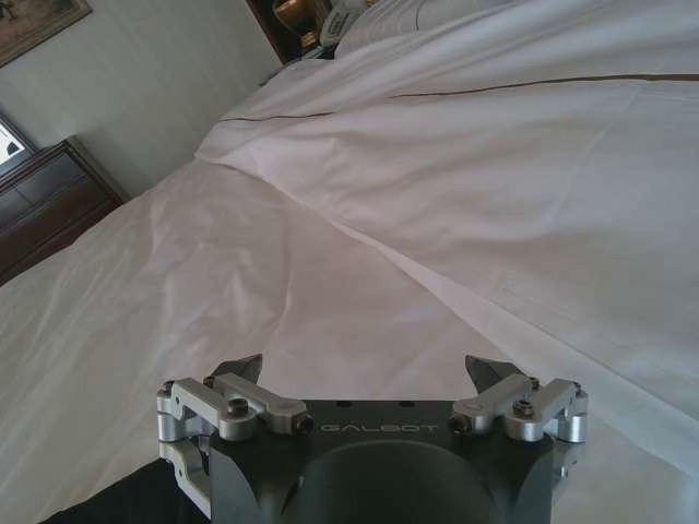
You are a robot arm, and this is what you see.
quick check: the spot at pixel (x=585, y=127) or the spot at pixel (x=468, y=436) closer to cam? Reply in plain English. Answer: The spot at pixel (x=468, y=436), by the look of it.
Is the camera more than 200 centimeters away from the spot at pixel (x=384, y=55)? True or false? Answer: false
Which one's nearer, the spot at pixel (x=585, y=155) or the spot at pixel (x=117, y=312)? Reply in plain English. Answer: the spot at pixel (x=585, y=155)
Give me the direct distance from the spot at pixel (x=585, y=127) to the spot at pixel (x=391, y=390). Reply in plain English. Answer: Approximately 22.5 centimeters.
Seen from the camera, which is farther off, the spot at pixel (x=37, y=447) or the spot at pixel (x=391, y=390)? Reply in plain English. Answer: The farther one is the spot at pixel (x=37, y=447).
